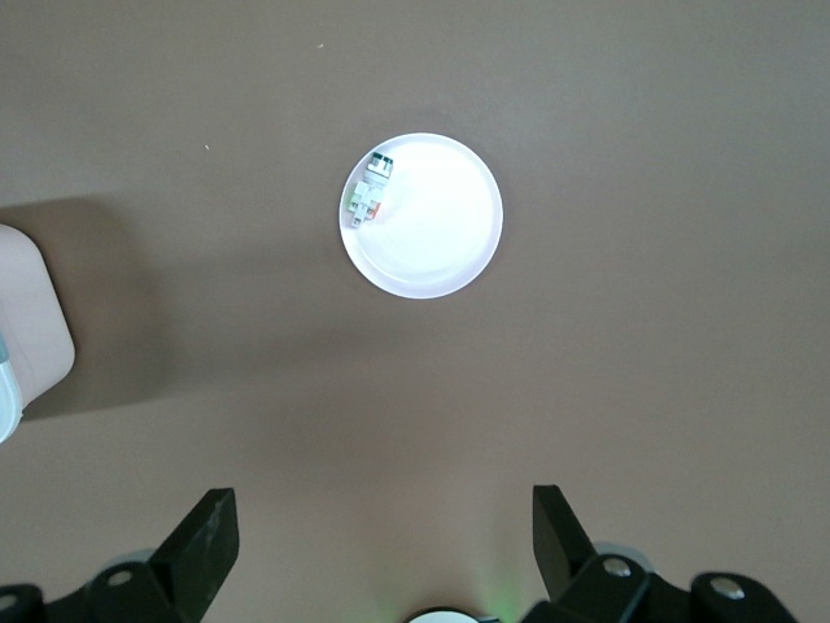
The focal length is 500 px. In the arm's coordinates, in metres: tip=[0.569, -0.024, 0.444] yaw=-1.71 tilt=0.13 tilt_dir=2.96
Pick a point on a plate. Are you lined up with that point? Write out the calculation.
Plate: pixel (431, 240)
Where the gripper would land: (407, 271)
Offset right in the image ~ 0.028 m
Offset up in the image ~ 0.035 m
Image right, in the arm's axes = (cos(yaw), sin(yaw)) = (cos(-1.71), sin(-1.71)) = (-0.139, -0.990)
Image up, in the arm's axes = (-sin(yaw), cos(yaw)) = (0.990, -0.139)
Move = offset right * image right + offset up * image up = 0.028 * (-0.139, -0.990) + 0.035 * (0.990, -0.139) = (0.031, -0.033) m
Target = tip + move = (0.569, -0.024) + (0.031, -0.033) = (0.600, -0.057) m
Length of the move = sqrt(0.031**2 + (-0.033)**2) = 0.045 m
Lined up (within 0.02 m)? 0.045 >= 0.02, so no
